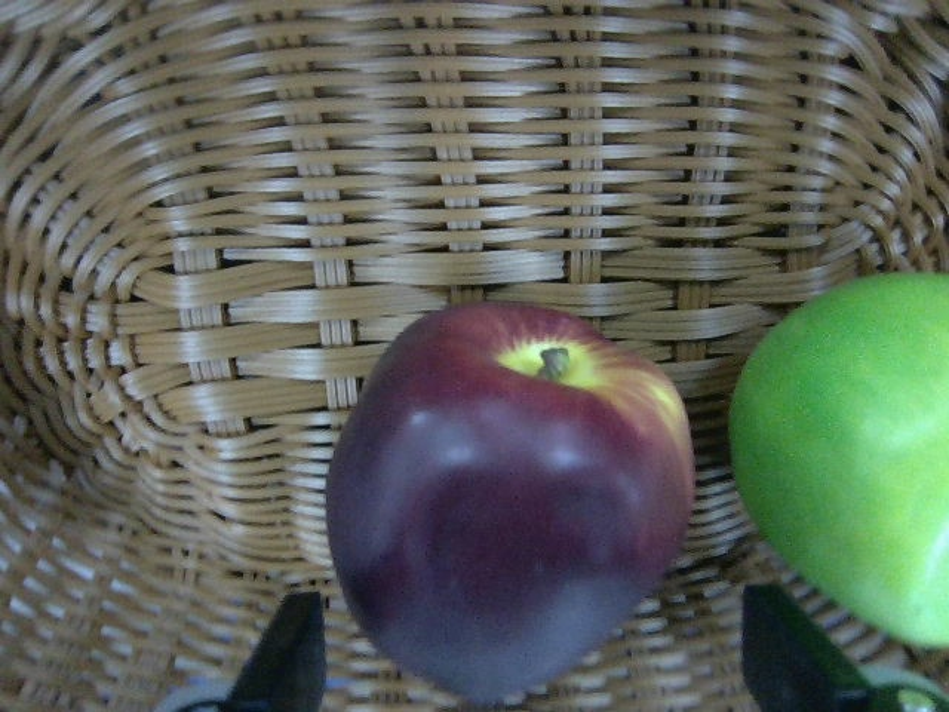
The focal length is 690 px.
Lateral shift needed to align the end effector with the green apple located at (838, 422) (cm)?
6.3 centimetres to the right.
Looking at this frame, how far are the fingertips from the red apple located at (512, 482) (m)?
Approximately 0.051 metres.
